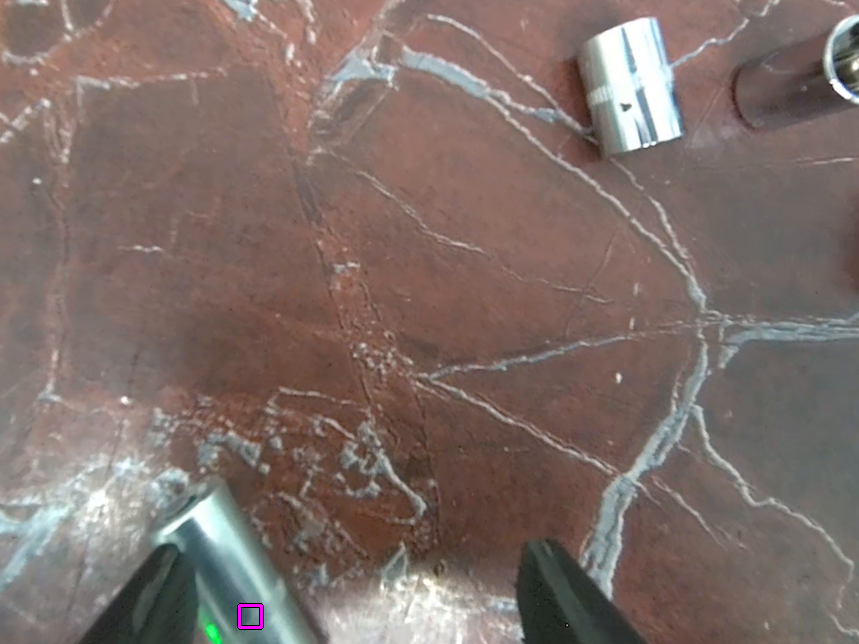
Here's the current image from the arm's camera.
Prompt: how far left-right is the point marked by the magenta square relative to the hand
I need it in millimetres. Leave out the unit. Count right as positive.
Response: -16

